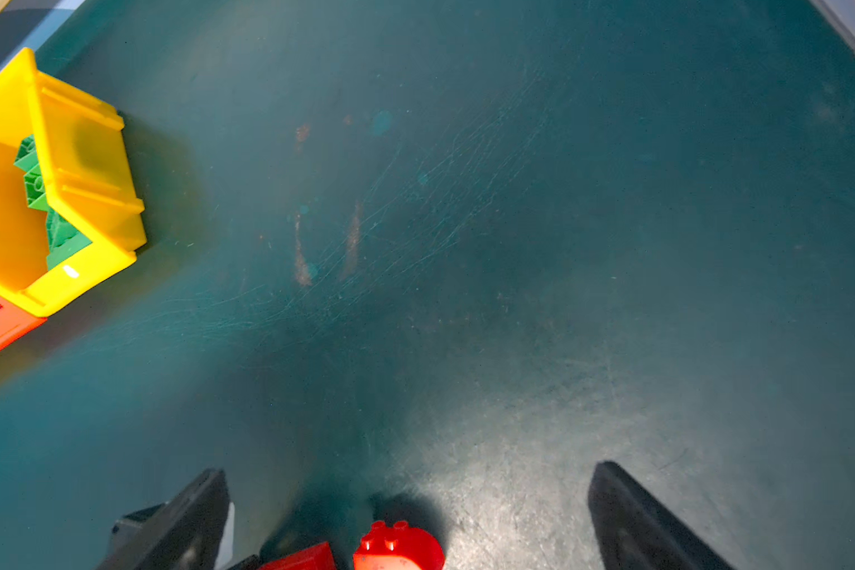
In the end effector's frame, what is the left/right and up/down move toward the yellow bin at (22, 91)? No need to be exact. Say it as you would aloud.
left: twelve inches, up: three inches
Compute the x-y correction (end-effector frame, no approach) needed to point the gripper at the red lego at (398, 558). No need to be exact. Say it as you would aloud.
right: zero inches, down: six inches
